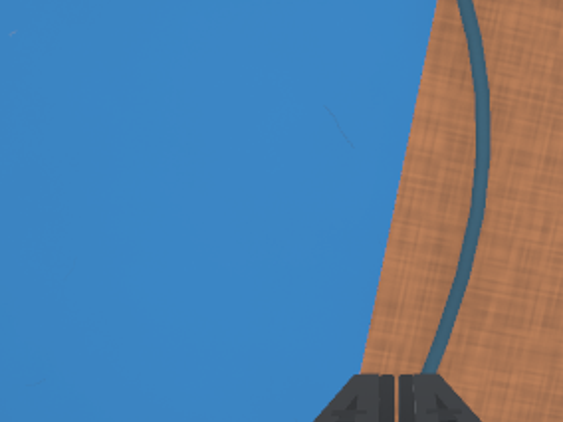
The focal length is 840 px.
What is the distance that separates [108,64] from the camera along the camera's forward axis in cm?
22.8

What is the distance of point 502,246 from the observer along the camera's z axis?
227 mm

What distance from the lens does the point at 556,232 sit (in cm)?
22.6

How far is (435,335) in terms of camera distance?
22.8cm

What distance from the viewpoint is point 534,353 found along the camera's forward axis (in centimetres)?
23.0
